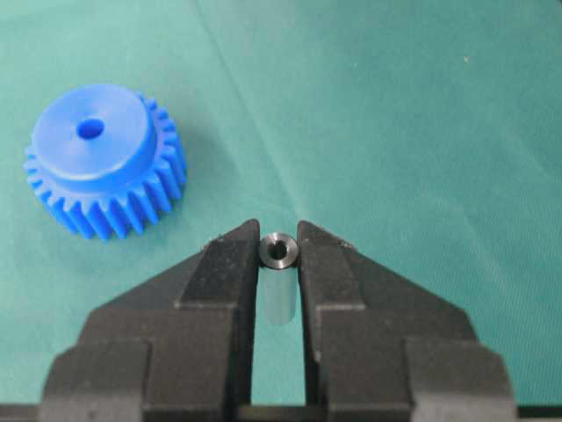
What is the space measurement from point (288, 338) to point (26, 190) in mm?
171

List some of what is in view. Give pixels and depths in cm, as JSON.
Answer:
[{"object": "shaft", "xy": [279, 251], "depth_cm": 15.6}]

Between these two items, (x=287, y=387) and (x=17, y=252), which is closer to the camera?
(x=287, y=387)

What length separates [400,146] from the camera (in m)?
0.323

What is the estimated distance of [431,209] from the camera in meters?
0.301

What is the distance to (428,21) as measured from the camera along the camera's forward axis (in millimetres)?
372

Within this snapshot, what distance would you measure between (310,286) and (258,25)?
0.301 m

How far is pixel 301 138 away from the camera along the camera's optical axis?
33.0 centimetres

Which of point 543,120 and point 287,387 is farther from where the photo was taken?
point 543,120

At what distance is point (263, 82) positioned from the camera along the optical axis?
1.158 feet

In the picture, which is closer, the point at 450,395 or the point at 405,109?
the point at 450,395

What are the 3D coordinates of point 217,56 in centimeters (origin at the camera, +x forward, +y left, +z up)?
(36.6, 3.9, 10.4)

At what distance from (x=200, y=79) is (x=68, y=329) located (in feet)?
0.558

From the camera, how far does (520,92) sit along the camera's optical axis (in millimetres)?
339

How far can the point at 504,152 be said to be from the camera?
0.317 metres

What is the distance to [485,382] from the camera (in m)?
0.078

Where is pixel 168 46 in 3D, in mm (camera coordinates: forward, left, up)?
(373, 71, 113)

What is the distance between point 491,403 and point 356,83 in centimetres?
29.3
